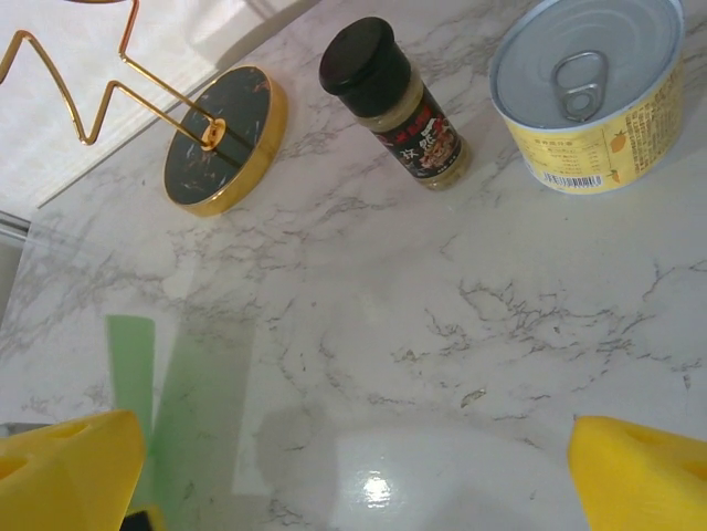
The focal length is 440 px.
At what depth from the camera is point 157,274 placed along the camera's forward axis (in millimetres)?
435

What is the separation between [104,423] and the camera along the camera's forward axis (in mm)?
83

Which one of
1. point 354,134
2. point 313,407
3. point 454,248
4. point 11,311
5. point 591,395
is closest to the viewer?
point 591,395

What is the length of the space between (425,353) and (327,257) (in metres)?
0.10

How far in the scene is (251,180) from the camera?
38.2cm

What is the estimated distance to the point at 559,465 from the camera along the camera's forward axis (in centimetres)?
19.3

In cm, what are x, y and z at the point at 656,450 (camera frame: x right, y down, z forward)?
(5.1, 3.1, 7.3)

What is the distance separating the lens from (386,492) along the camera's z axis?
0.23 m

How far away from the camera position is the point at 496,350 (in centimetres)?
22.5

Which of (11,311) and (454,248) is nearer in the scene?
(454,248)

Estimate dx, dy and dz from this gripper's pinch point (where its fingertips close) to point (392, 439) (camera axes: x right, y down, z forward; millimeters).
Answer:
(21, 59, 148)

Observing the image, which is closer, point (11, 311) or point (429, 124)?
point (429, 124)

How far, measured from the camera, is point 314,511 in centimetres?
25.4

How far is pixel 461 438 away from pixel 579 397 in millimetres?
60

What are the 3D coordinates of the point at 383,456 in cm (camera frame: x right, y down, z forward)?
(1.7, 10.4, 24.1)

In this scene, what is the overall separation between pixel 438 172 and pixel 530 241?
67 millimetres

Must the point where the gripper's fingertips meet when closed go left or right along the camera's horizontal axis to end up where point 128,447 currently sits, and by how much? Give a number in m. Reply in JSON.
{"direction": "left", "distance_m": 0.047}

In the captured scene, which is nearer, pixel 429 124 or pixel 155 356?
pixel 429 124

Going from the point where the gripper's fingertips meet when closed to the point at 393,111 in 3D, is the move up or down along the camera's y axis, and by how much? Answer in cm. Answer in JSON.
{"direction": "up", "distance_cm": 11.4}

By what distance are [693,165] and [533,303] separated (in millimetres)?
96

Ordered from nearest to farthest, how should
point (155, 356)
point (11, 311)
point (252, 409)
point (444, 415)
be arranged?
point (444, 415) → point (252, 409) → point (155, 356) → point (11, 311)

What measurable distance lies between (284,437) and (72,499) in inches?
8.74

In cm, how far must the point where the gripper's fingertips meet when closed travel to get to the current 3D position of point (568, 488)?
14.6

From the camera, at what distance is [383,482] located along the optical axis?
0.24 meters

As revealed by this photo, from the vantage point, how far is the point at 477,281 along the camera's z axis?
24.3cm

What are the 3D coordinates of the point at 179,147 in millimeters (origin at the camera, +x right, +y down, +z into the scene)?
(-181, -126, 451)

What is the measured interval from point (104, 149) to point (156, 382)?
38.8 centimetres
